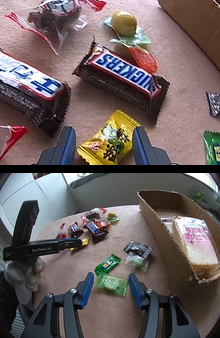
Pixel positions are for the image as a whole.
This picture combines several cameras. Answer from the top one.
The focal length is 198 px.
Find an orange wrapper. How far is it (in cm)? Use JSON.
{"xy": [143, 58], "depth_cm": 15.8}
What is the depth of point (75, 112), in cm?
13.9
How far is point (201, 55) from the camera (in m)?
0.224
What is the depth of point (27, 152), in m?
0.113
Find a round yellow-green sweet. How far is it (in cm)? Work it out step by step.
Position in the image: (124, 23)
Edges: (111, 23), (137, 23)
Span in the image = 137 - 111 = 26 px
Physical span ~ 2.6 cm
Distance = focal length * physical span / span in the image = 198 * 2.6 / 26 = 19.8 cm
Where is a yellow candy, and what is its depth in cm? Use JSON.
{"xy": [109, 145], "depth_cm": 12.3}
